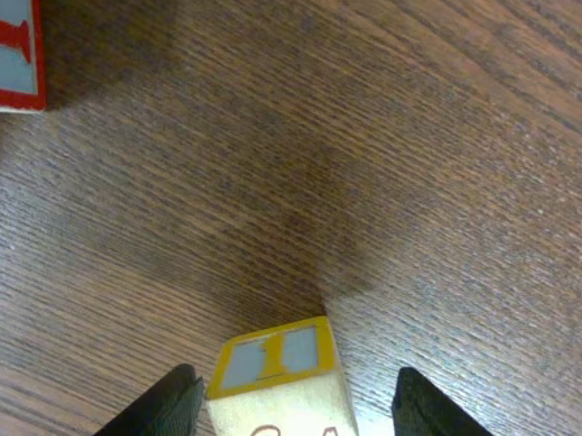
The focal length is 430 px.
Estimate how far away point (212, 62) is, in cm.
10.5
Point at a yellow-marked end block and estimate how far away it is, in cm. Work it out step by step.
Position in the image: (278, 396)
Endpoints: (213, 423), (346, 390)
Span in the image = √((346 - 213)² + (423 - 390)²) = 137 px
Real span ≈ 2.9 cm
Depth = focal length × real span / span in the image = 430 × 2.9 / 137 = 9.1 cm
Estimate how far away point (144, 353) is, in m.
0.121
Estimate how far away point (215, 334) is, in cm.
12.0
